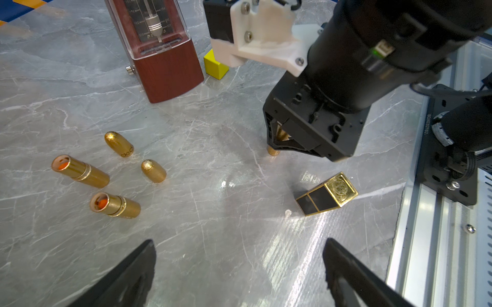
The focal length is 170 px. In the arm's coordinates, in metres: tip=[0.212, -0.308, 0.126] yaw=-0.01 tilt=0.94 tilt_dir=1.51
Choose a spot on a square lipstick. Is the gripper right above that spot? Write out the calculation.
Square lipstick: at (326, 194)
Spot straight below the gripper: (233, 244)
Offset right in the picture ≈ 0.082 m
Offset up in the picture ≈ 0.039 m
Picture right, in the arm's axes = (cos(yaw), sin(yaw)) = (cos(-0.01), sin(-0.01)) = (1.000, -0.010)
Picture up, in the arm's axes = (-sin(yaw), cos(yaw)) = (0.010, 1.000)
Move = offset right * picture right + offset up * picture up = 0.082 * (1.000, -0.010) + 0.039 * (0.010, 1.000) = (0.082, 0.038) m
New position = tip + move = (0.212, -0.308) + (0.082, 0.038) = (0.294, -0.270) m
Distance to move = sqrt(0.082^2 + 0.038^2) = 0.090 m
Lined up (within 0.02 m)? 0.090 >= 0.02, so no
